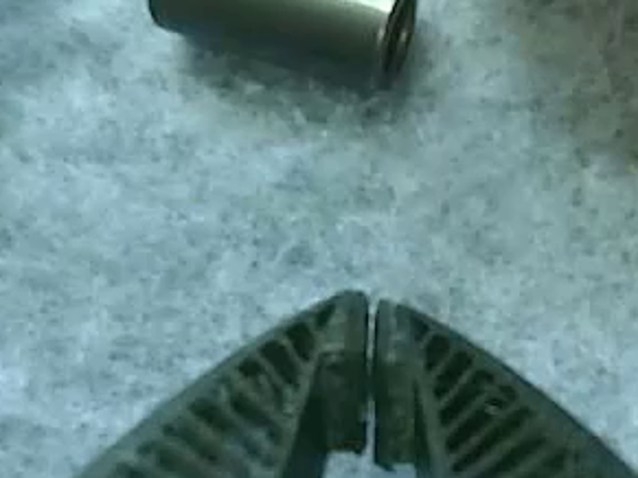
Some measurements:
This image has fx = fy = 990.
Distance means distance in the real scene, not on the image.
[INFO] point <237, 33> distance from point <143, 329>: 4cm
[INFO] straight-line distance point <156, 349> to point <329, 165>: 4cm
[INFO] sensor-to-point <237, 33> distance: 13cm
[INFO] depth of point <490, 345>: 14cm
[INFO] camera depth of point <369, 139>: 14cm
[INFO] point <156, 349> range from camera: 15cm
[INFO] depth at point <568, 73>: 14cm
